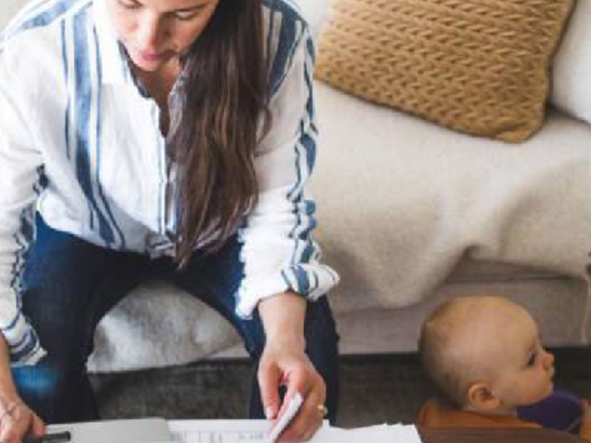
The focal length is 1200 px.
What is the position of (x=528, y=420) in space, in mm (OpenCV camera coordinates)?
(309, 264, 1625)

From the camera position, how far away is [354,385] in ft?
5.84

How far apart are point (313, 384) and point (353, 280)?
407 millimetres

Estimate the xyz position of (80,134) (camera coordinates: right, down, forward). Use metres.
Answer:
(-0.21, -0.09, 1.19)

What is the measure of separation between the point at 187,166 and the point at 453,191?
0.44 metres

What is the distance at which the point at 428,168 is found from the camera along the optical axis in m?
1.54

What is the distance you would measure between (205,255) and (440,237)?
311 mm

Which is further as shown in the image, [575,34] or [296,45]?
[575,34]

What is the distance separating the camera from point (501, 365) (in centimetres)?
142

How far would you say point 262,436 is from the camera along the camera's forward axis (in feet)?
3.49

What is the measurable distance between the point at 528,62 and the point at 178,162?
0.56 meters

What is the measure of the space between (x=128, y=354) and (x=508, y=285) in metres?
0.50

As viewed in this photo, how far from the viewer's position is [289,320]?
122 centimetres

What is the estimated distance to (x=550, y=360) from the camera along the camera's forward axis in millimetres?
1470

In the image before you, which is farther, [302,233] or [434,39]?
[434,39]

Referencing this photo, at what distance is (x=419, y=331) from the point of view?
1.62 m

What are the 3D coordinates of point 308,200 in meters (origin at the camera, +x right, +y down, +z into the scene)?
(0.01, -0.02, 1.28)

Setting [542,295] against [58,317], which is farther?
[542,295]

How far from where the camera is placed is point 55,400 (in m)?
1.27

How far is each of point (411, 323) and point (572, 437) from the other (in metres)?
0.51

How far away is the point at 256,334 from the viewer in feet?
4.28
